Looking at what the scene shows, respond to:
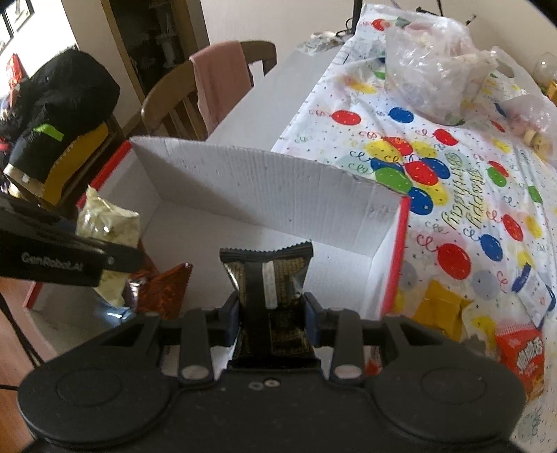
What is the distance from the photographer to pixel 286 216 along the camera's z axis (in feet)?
0.85

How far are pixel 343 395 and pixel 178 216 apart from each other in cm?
29.9

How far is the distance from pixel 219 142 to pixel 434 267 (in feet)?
1.13

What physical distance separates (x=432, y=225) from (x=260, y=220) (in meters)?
0.21

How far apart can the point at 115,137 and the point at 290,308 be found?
6.340 ft

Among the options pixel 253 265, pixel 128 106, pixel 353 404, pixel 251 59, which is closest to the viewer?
pixel 353 404

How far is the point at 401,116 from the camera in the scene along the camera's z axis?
0.38 metres

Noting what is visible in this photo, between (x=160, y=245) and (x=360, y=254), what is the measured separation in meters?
0.23

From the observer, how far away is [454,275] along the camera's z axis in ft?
0.79

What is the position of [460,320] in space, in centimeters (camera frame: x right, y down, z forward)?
(18.7, 8.3, 19.8)

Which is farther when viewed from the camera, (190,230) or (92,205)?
(190,230)

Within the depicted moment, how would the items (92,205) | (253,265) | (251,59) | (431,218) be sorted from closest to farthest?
(253,265) → (92,205) → (431,218) → (251,59)

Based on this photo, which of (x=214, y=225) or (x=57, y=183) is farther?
(x=57, y=183)

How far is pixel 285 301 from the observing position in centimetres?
12.4

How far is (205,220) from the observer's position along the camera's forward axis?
302mm

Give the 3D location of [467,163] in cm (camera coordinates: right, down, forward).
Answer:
(31.6, -11.9, 32.2)

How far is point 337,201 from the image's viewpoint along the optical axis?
0.21 m

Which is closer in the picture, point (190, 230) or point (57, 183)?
point (190, 230)

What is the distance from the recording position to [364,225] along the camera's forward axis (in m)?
0.22

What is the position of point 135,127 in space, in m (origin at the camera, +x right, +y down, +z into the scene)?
(-1.093, -0.875, 1.731)

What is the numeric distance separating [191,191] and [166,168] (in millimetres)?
40

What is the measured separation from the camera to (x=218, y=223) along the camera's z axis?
0.979ft

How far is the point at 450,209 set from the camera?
0.28m
